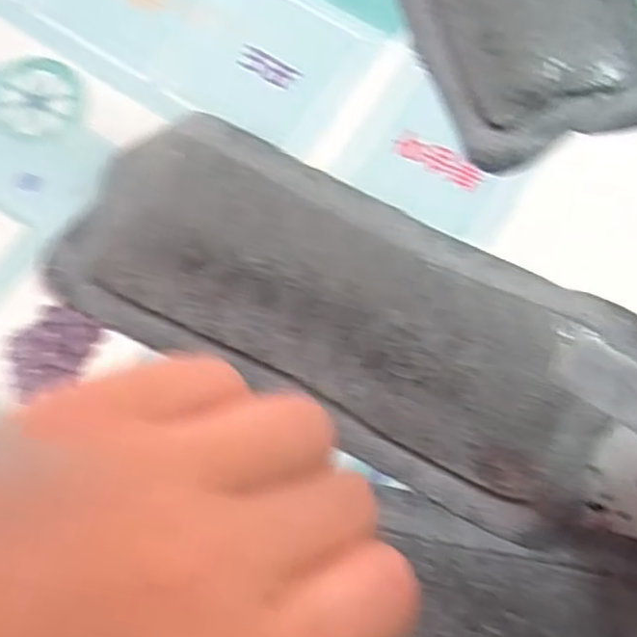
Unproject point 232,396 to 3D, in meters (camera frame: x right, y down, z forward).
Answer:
(-0.019, 0.017, 0.153)

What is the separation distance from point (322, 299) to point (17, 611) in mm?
169

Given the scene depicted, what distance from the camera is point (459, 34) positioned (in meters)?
0.307

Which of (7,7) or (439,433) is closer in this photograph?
(439,433)

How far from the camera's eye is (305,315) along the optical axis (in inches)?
10.70

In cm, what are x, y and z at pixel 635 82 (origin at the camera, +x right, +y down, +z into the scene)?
(13.5, -10.0, 29.5)

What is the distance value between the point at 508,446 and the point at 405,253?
8.5cm

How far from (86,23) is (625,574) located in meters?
0.317

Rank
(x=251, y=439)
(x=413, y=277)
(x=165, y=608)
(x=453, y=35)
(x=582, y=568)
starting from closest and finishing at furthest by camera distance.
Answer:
(x=165, y=608)
(x=251, y=439)
(x=582, y=568)
(x=413, y=277)
(x=453, y=35)

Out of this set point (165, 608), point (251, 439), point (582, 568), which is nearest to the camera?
point (165, 608)

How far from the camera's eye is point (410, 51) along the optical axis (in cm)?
31.3

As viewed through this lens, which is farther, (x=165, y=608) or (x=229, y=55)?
(x=229, y=55)

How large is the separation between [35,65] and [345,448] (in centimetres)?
21.5

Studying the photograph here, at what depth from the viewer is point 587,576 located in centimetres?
23.4

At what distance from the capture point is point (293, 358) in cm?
26.7

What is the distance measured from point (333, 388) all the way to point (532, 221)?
0.353 ft

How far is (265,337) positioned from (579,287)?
0.411ft

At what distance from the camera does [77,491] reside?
0.132 meters

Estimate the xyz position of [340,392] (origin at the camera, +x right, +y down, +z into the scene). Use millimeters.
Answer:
(8, 28, 260)

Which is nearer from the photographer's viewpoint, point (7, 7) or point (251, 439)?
point (251, 439)

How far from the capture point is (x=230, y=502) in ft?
0.451

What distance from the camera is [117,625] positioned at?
124 mm

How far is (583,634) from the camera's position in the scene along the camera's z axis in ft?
0.749
